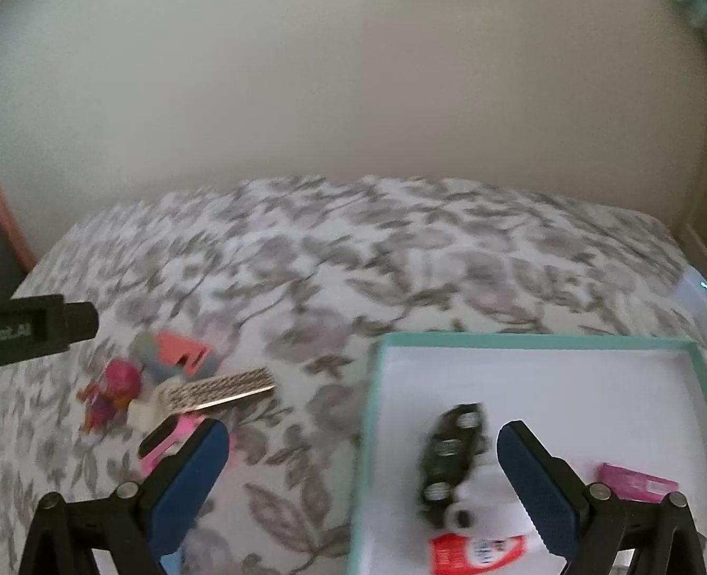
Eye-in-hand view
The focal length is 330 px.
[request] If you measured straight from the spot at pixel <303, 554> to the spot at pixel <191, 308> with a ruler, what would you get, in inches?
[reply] 9.9
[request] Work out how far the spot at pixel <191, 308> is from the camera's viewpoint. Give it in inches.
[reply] 11.9
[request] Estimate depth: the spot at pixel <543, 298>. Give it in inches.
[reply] 10.2
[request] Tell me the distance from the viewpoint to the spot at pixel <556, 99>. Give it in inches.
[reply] 13.2
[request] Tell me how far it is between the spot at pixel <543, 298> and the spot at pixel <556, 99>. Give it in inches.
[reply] 12.2
